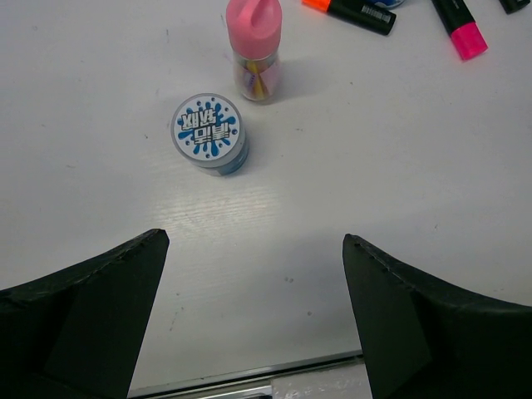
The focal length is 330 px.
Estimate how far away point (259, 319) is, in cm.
33.8
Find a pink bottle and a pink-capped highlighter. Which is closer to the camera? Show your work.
Pink bottle: at (253, 20), depth ≈ 23.2 cm
Pink-capped highlighter: at (457, 18), depth ≈ 34.4 cm
Compare the depths: 23.2 < 34.4
Closer: pink bottle
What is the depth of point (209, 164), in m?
0.29
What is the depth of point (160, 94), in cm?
35.8
